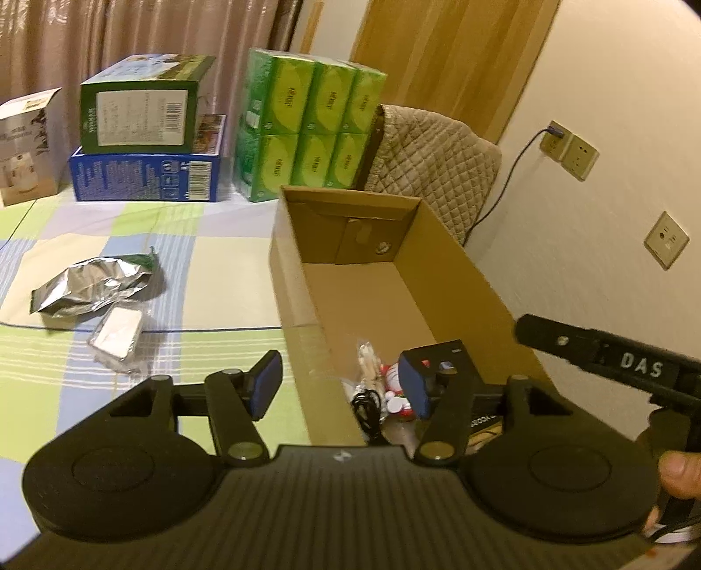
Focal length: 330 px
<question>What's the camera's distance to the spot at pixel (518,407)?</question>
<answer>From the lens, the spot at pixel (518,407) is about 0.071m away.</answer>
<question>What's the depth to the spot at pixel (174,222)?</question>
<answer>The depth at the spot at pixel (174,222) is 0.470m.</answer>
<question>Does the spot at pixel (571,308) appear closer to the camera than the spot at pixel (98,102) in this picture? Return a boolean.</question>
<answer>False</answer>
<question>From the camera's point of view, is the spot at pixel (614,221) more than 0.2m away? Return a boolean.</question>
<answer>True</answer>
<question>How far is the spot at pixel (542,453) located from the spot at pixel (174,222)?</question>
<answer>Straight-line distance, the spot at pixel (542,453) to the spot at pixel (174,222): 0.535m.</answer>
<question>The spot at pixel (312,126) or the spot at pixel (542,453), farther from camera?</question>
<answer>For the spot at pixel (312,126) versus the spot at pixel (542,453), the deeper object is the spot at pixel (312,126).</answer>
